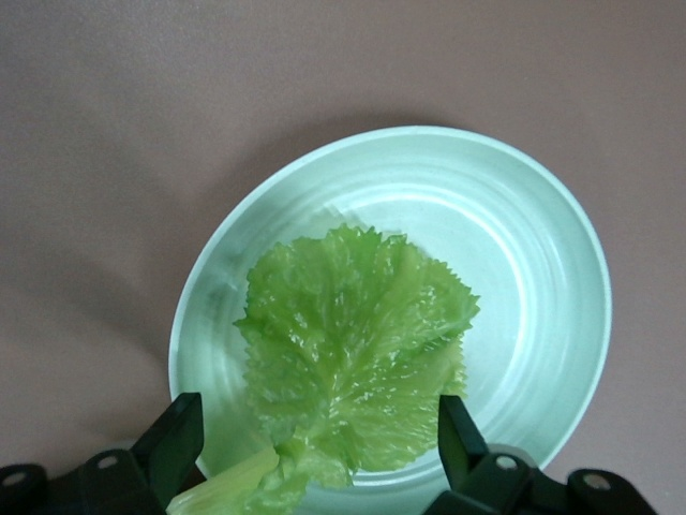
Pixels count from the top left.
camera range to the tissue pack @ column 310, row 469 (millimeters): No tissue pack in this image.
lettuce position in the image: column 348, row 350
